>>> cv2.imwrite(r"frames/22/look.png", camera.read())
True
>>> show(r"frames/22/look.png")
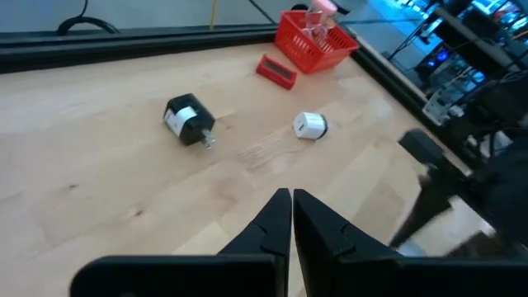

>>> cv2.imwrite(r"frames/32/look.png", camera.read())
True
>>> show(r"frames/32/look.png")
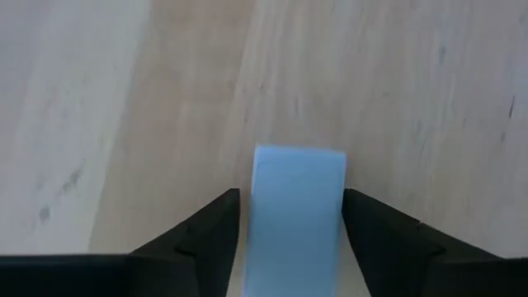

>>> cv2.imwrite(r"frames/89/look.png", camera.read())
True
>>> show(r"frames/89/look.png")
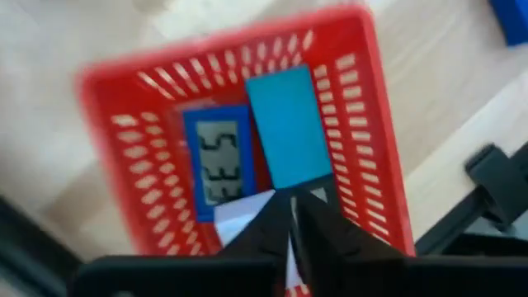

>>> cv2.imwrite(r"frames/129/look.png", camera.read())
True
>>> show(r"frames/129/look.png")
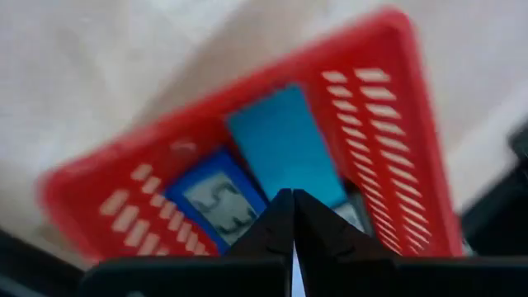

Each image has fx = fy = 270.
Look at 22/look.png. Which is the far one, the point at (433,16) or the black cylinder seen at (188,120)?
Probably the point at (433,16).
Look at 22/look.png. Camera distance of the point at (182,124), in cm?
It's about 24.7 centimetres away.
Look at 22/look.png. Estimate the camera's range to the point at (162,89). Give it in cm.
Depth: 29.6 centimetres.
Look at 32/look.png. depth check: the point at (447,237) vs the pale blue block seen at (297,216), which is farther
The pale blue block seen at (297,216).
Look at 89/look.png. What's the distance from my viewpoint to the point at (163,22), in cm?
It's roughly 14.9 centimetres from the lens.
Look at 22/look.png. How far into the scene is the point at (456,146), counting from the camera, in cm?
Close to 56.6 centimetres.
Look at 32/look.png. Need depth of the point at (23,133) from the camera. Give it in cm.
The point at (23,133) sits about 11.9 centimetres away.
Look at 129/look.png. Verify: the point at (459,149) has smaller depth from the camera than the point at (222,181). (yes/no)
no
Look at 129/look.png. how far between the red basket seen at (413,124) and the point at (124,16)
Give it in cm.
The distance is about 12.0 centimetres.
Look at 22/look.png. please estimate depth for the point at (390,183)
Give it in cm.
Depth: 39.0 centimetres.
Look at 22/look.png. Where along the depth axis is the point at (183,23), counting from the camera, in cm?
I'd estimate 187.9 centimetres.
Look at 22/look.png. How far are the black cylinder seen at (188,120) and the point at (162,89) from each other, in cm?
Estimated: 8.0 centimetres.
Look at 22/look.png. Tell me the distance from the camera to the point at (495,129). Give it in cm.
About 52.2 centimetres.
